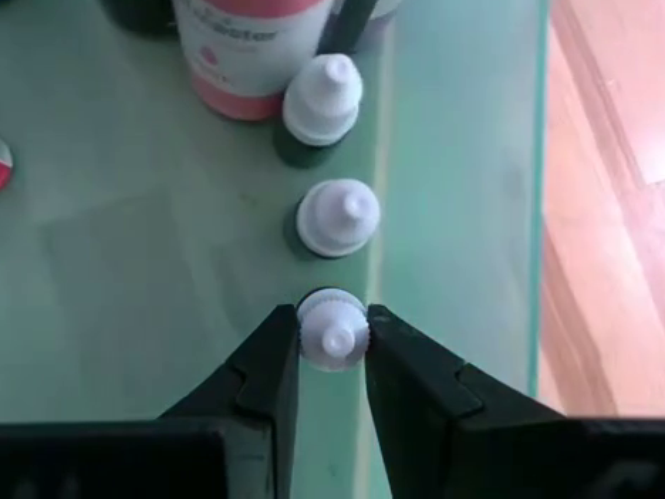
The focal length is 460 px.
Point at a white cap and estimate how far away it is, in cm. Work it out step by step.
Location: (321, 100)
Edges: (313, 146), (331, 55)
Span in pixels = sqrt((331 - 313)^2 + (146 - 55)^2) = 93 px
Physical span ≈ 2.2 cm
Distance from the camera = focal length * physical span / span in pixels = 460 * 2.2 / 93 = 10.9 cm
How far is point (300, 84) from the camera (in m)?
0.106
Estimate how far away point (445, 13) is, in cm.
15.3
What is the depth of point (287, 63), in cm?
10.5
